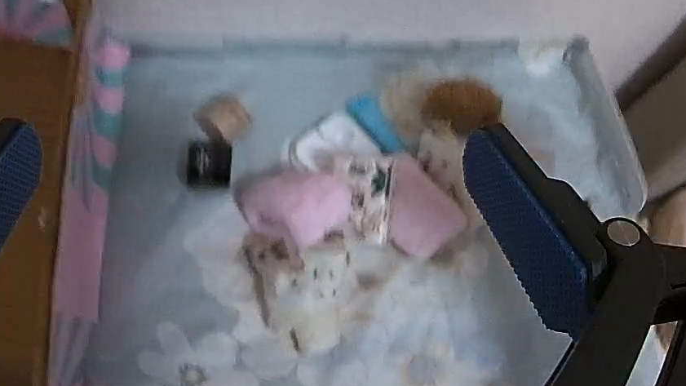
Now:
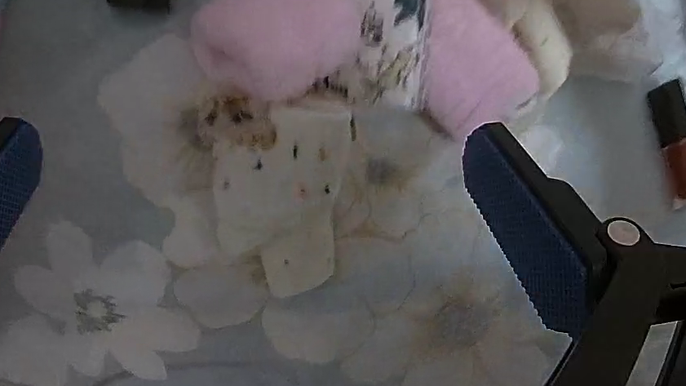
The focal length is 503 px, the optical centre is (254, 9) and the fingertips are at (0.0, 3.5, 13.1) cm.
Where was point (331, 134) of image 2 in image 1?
[336, 261]
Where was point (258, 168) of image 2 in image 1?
[293, 284]
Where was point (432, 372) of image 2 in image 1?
out of view
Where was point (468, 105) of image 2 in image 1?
[420, 237]
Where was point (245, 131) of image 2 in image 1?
[284, 264]
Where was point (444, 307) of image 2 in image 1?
[413, 359]
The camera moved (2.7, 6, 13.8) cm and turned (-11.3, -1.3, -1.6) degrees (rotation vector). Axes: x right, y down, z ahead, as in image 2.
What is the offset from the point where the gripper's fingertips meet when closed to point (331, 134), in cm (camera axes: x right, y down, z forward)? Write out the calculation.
Same point in image 1: (336, 261)
Lens distortion: too large to triangulate
Estimated depth ≈ 21.7 cm
Right of the camera = (x − centre x) × depth ÷ focal length = (331 − 254) × 21.7 ÷ 503 = 3.3 cm
Down from the camera = (y − centre y) × depth ÷ focal length = (134 − 9) × 21.7 ÷ 503 = 5.4 cm
Offset = (right, down, depth) − fingertips = (3.3, 5.4, 21.7) − (0.0, 3.5, 13.1) = (3.3, 1.9, 8.6) cm
Between the fingers? no
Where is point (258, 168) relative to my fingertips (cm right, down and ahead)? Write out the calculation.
Same point in image 1: (293, 284)
Lens distortion: too large to triangulate
Estimated depth ≈ 21.2 cm
Right of the camera ≈ 0.2 cm
Down from the camera ≈ 6.9 cm
Offset = (right, down, depth) − fingertips = (0.2, 6.9, 21.2) − (0.0, 3.5, 13.1) = (0.2, 3.4, 8.1) cm
Between the fingers? no
